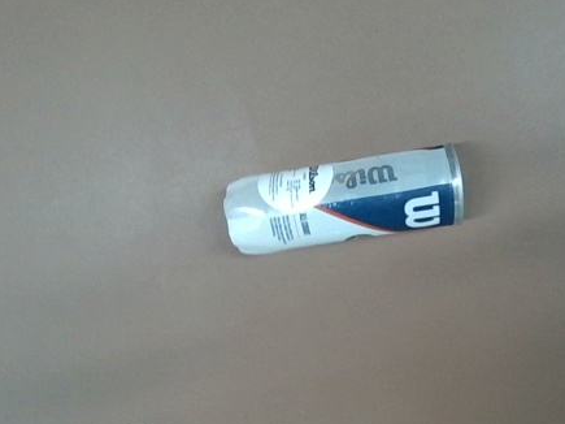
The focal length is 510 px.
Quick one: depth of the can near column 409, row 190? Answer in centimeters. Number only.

43.7

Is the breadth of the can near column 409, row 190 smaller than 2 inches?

Nope

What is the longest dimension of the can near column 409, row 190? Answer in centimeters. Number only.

21.0

